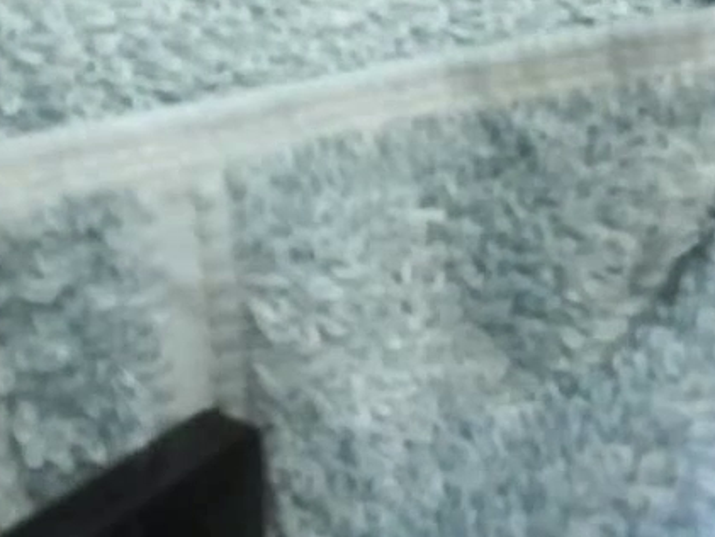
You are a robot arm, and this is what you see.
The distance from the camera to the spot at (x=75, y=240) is 5 inches.
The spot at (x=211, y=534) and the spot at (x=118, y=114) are 2 inches apart.
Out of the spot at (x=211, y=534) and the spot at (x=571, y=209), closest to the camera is the spot at (x=211, y=534).
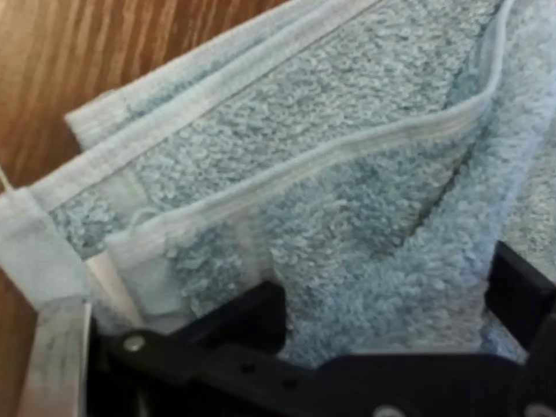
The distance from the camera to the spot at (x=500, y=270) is 5 inches.
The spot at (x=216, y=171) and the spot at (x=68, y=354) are 2 inches apart.
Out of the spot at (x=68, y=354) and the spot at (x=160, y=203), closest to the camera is the spot at (x=68, y=354).
